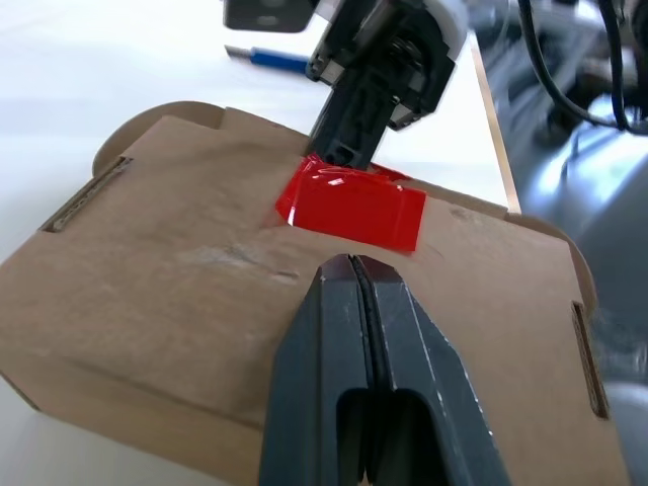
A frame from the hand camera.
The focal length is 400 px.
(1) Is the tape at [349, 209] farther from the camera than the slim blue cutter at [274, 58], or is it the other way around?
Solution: The slim blue cutter.
